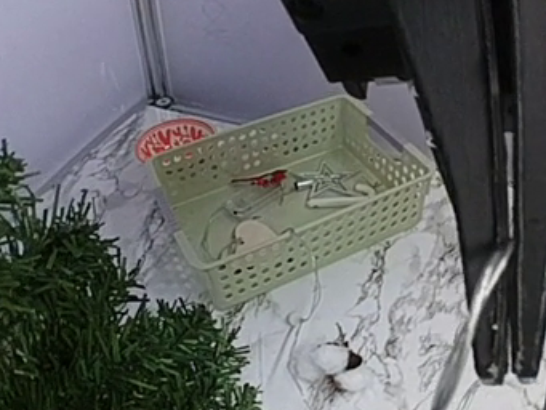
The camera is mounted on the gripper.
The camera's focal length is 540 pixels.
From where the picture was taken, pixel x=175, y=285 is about 0.61 m away.
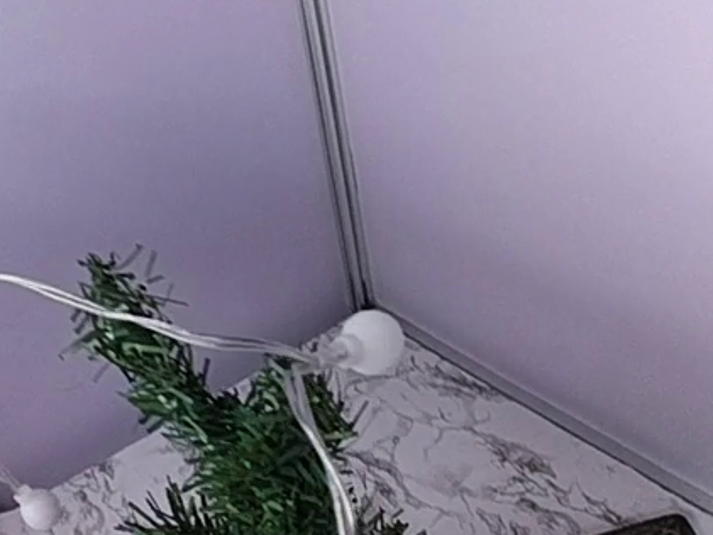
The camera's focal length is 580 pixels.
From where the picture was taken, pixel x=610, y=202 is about 0.54 m away.
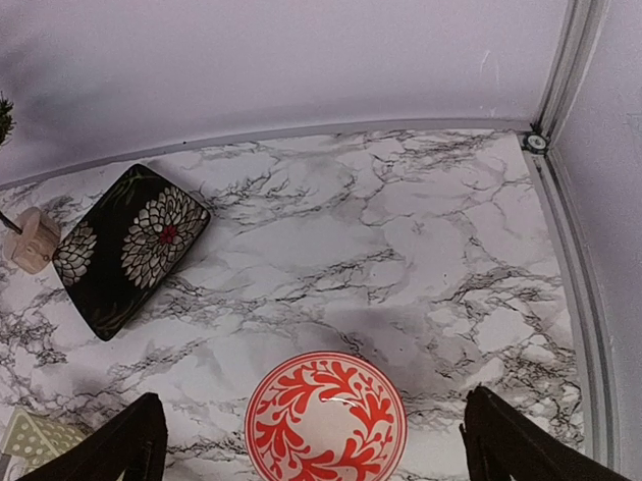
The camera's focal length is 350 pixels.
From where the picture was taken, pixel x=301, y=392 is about 0.24 m away.
